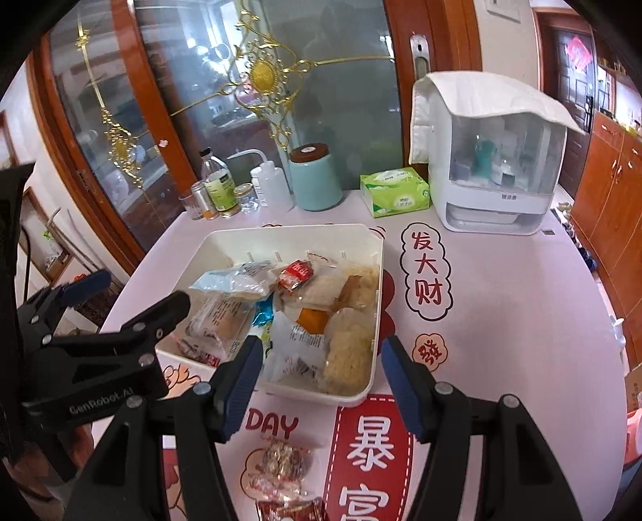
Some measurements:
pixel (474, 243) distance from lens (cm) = 39.9
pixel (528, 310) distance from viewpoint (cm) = 28.6
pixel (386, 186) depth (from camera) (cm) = 45.7
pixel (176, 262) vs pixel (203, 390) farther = pixel (176, 262)
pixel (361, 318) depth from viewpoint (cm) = 29.5
